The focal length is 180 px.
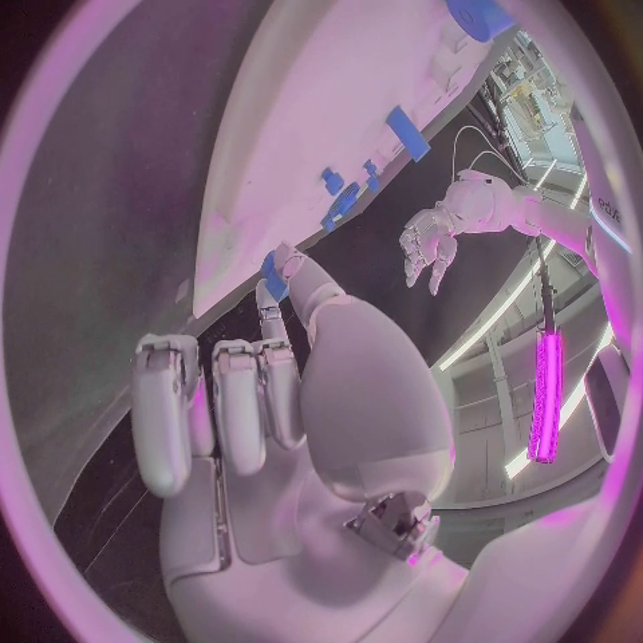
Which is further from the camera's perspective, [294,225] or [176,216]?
[294,225]

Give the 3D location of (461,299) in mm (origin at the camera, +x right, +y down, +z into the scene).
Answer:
(1050, -128, 1040)

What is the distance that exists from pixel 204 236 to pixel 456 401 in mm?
3295

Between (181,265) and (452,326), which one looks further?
(452,326)

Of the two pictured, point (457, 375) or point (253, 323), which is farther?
point (457, 375)

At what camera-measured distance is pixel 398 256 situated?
100.2 cm

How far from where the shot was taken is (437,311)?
1107 millimetres

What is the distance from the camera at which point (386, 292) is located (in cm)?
111.2

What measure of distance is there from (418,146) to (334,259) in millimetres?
987

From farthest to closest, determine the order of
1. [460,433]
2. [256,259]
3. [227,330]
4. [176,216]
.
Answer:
[460,433] > [227,330] > [256,259] > [176,216]

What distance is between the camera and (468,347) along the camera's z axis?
1.897 metres

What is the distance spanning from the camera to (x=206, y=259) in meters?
0.109

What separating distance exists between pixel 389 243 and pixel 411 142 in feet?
3.242

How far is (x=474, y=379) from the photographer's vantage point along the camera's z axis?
2.092 m

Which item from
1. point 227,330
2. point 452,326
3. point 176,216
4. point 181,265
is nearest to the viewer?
point 176,216

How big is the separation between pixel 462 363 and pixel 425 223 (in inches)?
115.70

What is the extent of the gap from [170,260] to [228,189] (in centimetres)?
5.2

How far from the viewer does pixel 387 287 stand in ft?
3.596

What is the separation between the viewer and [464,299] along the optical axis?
1.034 meters

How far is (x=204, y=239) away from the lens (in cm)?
9.1

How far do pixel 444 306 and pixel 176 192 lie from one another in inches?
55.63

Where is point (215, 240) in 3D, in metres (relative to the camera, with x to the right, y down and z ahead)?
(-0.063, -0.041, 0.101)

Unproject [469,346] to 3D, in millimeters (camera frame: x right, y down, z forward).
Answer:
(2076, 264, 1892)
